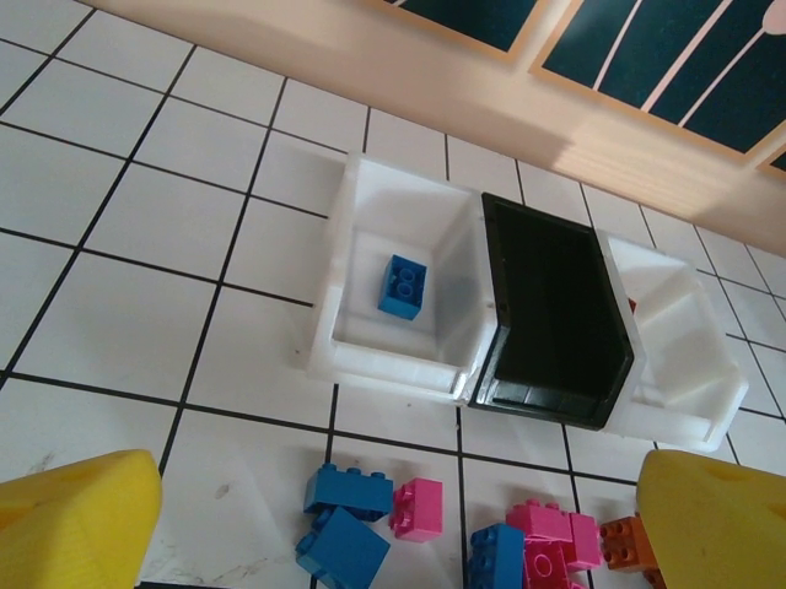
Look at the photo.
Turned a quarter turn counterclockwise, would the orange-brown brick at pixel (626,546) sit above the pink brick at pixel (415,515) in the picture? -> yes
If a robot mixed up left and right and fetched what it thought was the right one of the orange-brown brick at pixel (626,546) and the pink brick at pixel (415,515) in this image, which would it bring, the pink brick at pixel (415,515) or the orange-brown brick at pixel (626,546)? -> the pink brick
